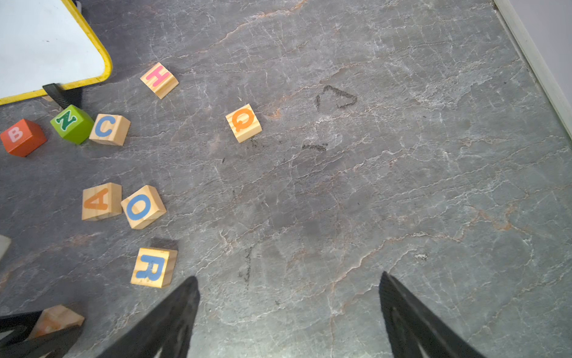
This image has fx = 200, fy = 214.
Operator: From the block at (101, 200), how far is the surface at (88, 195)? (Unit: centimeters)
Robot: about 1.7 centimeters
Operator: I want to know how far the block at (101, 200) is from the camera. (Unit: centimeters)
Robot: about 21.1 centimeters
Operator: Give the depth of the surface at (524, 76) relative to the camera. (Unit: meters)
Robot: about 0.239 meters
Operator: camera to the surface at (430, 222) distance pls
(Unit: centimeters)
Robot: about 20.2 centimeters
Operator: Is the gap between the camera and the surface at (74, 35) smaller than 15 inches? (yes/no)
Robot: yes
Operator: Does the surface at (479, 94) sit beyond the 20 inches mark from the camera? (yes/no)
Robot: no
